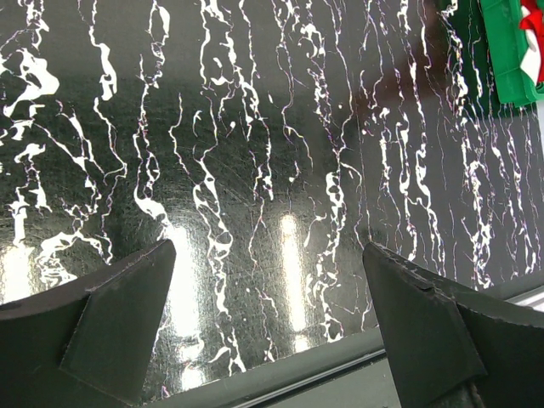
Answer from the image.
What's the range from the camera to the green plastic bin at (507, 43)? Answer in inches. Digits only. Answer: 22.7
